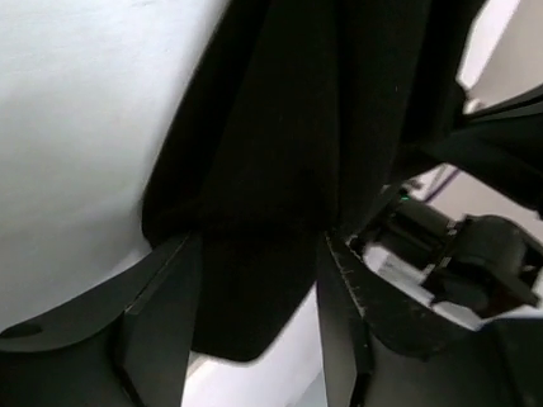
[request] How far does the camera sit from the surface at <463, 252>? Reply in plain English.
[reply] Looking through the camera, the surface at <463, 252> is about 44.2 cm away.
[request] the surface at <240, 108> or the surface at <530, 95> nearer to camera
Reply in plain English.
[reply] Weighing the surface at <240, 108> against the surface at <530, 95> for camera distance, the nearer is the surface at <240, 108>.
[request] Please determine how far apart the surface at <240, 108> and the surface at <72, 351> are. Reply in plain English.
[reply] The surface at <240, 108> and the surface at <72, 351> sit about 9.2 cm from each other.
